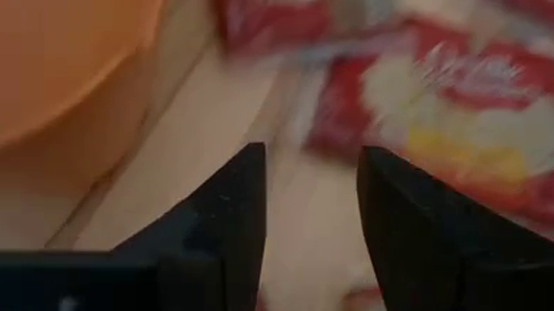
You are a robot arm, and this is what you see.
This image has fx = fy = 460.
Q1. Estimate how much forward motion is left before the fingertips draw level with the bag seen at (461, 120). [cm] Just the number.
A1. 13.7

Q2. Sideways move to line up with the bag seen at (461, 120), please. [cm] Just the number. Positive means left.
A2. -9.2

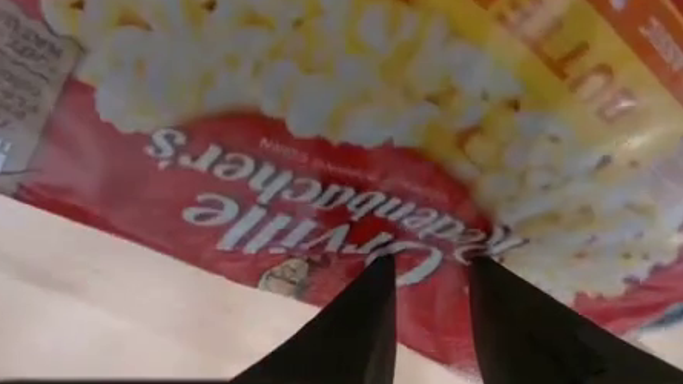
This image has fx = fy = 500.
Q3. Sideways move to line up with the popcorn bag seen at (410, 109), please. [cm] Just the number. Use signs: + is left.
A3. +0.7

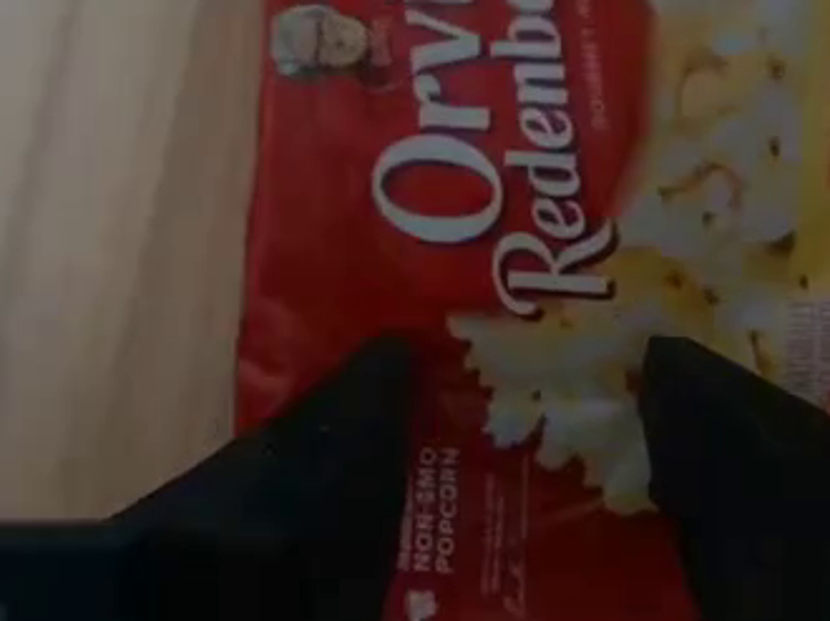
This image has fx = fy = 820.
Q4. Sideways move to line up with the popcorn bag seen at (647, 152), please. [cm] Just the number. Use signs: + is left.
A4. -1.3

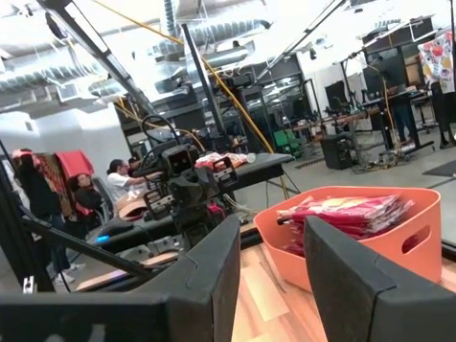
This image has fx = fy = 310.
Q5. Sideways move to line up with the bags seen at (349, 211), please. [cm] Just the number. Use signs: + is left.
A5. -14.2

